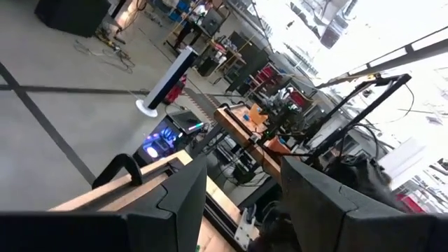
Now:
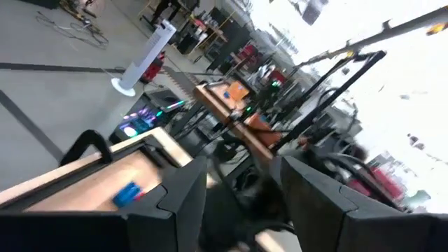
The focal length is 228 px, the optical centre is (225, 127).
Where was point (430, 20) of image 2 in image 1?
out of view
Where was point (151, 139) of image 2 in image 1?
[176, 162]
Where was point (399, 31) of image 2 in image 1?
[423, 55]
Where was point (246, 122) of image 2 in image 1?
[265, 144]
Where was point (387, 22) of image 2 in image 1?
[410, 45]
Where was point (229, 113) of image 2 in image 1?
[249, 136]
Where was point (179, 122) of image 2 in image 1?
[199, 144]
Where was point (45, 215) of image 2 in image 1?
on the gripper
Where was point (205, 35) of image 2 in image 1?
[225, 58]
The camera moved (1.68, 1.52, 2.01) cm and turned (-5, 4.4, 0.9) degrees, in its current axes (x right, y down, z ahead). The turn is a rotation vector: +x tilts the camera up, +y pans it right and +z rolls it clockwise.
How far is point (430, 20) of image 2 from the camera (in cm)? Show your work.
In image 1: out of view, so can't triangulate
Depth ≈ 171.2 cm
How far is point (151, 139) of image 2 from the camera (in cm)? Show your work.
In image 1: (176, 162)
Lens distortion: small
With the camera's turn undone = (176, 162) rotated by (5, -4.4, -0.9) degrees = (158, 143)
Parallax in x = 158 − 151 = 7 px, too small to triangulate
Depth ≈ 70.0 cm
